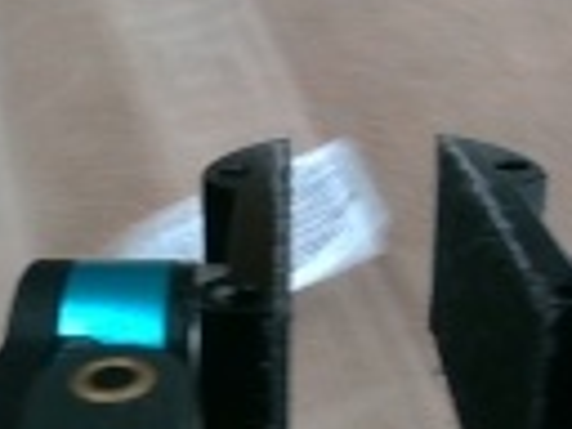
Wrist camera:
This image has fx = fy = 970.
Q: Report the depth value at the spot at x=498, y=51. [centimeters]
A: 30.0cm
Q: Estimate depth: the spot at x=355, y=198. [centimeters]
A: 26.8cm
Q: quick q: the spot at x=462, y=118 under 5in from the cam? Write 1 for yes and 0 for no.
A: 0
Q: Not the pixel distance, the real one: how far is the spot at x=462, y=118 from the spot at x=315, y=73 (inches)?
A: 1.9in
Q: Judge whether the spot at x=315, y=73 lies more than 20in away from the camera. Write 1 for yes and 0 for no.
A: 0
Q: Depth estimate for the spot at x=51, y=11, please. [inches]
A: 12.7in
